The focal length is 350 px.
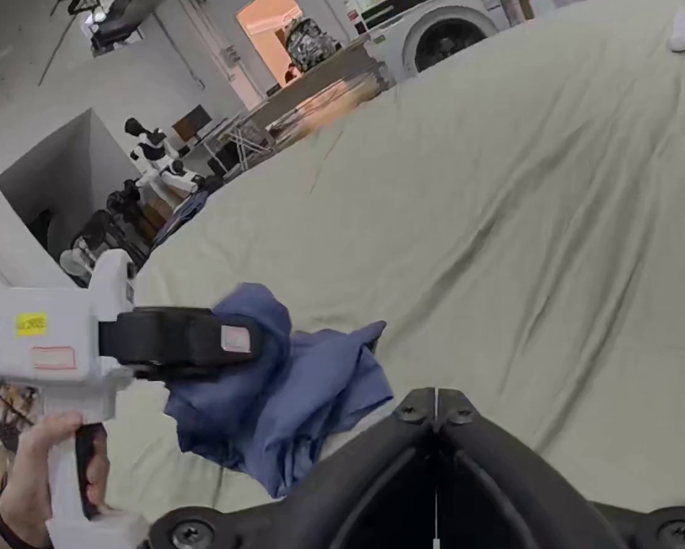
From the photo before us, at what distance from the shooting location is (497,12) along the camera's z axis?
3.720 feet

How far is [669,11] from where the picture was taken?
14.00 inches

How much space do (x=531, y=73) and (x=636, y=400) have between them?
0.578 meters

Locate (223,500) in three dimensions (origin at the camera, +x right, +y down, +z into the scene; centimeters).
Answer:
(-13.5, 22.8, 31.0)

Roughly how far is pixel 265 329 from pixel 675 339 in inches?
11.73

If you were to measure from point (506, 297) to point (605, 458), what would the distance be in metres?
0.147

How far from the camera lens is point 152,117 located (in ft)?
16.595

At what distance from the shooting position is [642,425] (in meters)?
0.138

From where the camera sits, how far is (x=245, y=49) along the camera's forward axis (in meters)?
5.789

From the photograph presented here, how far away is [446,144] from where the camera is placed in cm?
49.1

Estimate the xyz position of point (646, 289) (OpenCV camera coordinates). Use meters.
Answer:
(0.204, 0.016, 0.178)

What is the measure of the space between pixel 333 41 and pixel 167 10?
224.09 inches

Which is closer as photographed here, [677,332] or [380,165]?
[677,332]

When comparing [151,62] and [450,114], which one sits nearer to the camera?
[450,114]

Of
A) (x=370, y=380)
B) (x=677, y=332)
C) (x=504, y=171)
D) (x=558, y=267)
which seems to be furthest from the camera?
(x=504, y=171)

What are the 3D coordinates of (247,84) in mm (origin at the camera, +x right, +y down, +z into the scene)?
(-1972, -3446, 5973)

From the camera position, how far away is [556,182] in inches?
11.62

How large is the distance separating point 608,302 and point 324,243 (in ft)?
1.251

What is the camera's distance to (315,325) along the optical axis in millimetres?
398

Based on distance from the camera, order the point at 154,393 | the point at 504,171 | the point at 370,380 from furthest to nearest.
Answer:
the point at 154,393 → the point at 504,171 → the point at 370,380

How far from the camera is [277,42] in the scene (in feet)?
19.734

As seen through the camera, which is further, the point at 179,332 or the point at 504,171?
the point at 504,171

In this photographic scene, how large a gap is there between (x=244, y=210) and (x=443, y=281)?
69.6 centimetres
